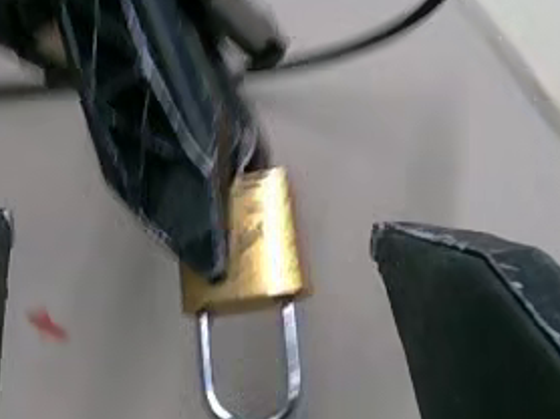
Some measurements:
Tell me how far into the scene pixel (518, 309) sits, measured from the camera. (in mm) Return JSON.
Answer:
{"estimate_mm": 77}
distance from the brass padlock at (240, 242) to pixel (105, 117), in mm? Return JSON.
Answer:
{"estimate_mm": 33}
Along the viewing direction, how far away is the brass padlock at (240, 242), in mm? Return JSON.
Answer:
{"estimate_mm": 145}
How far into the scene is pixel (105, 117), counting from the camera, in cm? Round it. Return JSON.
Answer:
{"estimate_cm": 14}
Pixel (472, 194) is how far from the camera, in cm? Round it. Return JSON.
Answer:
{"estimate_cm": 29}
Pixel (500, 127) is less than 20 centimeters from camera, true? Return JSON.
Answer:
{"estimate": false}
